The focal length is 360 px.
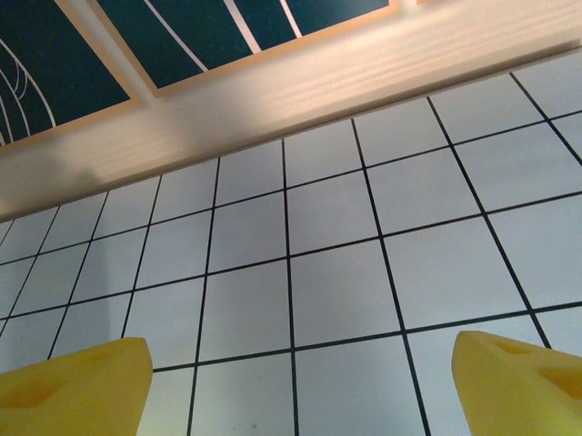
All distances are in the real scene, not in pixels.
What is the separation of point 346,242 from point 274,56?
25.3 centimetres

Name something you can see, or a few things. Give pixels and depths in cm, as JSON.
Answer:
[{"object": "pale wooden rail", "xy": [273, 100], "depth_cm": 49.5}]

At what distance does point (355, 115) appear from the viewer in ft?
1.620

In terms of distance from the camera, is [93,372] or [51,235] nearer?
[93,372]

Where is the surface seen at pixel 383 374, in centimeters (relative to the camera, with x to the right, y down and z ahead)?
(7.6, 12.5, 29.2)

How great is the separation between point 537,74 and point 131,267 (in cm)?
55.6

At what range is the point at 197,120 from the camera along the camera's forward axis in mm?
513

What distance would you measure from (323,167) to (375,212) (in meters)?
0.099

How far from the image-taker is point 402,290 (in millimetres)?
328

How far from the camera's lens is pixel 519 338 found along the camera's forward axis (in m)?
0.276

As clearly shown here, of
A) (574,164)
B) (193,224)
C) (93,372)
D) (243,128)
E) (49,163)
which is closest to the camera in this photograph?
(93,372)

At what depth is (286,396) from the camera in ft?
1.005

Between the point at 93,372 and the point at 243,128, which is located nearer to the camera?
the point at 93,372

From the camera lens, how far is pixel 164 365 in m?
0.362

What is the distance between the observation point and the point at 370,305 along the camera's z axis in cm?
33.0

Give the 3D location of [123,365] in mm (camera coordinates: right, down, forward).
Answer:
(-38, 33, 81)

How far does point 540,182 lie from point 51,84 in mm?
586

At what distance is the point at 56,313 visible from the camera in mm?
453
